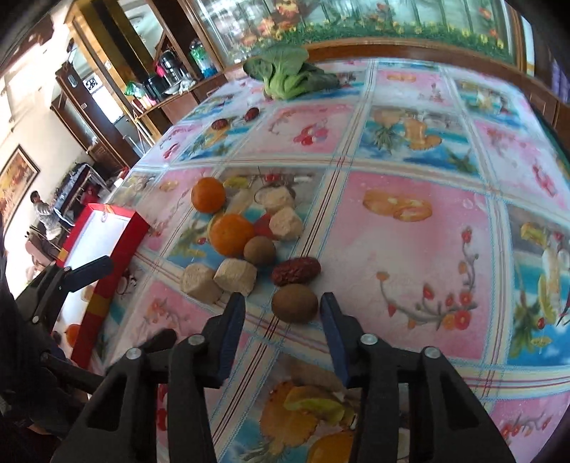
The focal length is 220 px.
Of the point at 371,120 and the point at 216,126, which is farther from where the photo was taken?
the point at 216,126

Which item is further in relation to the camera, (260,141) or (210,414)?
(260,141)

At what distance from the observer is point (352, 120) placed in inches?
8.79

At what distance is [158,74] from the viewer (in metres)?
1.146

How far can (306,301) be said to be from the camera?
4.55 inches

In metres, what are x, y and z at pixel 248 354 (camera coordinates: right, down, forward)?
(-0.022, 0.072, 0.125)

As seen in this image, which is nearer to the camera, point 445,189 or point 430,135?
point 445,189

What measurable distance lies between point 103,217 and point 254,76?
15.12 inches

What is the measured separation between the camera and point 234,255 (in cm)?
15.6

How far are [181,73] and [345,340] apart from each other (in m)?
1.953

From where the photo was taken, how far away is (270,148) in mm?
240

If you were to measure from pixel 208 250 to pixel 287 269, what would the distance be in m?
0.088

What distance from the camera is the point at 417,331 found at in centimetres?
9.9

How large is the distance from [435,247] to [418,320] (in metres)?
0.050

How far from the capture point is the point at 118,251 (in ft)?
0.671

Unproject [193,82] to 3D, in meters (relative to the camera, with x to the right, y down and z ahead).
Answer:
(-0.599, -1.069, 1.100)

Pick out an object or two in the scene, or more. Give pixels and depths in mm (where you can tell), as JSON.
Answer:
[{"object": "orange", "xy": [73, 334]}, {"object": "kiwi", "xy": [295, 303], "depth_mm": 116}]

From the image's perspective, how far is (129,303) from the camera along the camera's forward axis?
0.607 ft
